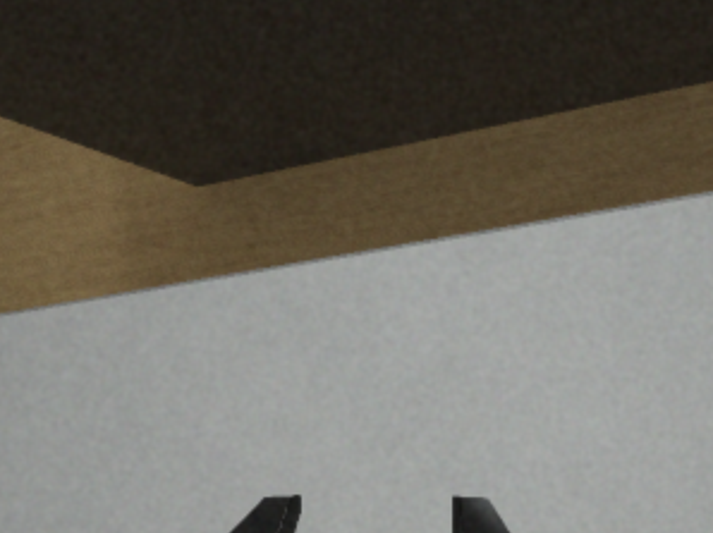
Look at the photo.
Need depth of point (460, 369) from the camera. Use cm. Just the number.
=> 32.7
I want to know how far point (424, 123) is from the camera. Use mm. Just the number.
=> 1062
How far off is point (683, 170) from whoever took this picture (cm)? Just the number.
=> 100.1
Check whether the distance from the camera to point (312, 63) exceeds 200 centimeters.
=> No.
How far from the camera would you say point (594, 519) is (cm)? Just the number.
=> 30.1
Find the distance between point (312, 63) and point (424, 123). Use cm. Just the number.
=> 26.7
